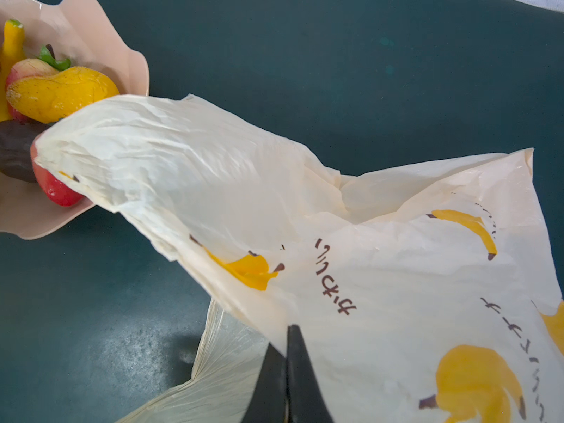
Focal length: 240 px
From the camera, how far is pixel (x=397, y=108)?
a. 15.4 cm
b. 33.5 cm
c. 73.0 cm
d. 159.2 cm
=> b. 33.5 cm
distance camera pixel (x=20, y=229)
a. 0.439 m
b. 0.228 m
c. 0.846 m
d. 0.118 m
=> b. 0.228 m
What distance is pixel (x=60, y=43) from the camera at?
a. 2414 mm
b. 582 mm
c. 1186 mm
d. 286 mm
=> d. 286 mm
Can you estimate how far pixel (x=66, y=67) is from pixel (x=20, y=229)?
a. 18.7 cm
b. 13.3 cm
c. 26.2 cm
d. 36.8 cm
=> a. 18.7 cm
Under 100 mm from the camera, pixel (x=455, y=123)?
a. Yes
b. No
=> b. No
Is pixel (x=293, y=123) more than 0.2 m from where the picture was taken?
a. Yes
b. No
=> a. Yes
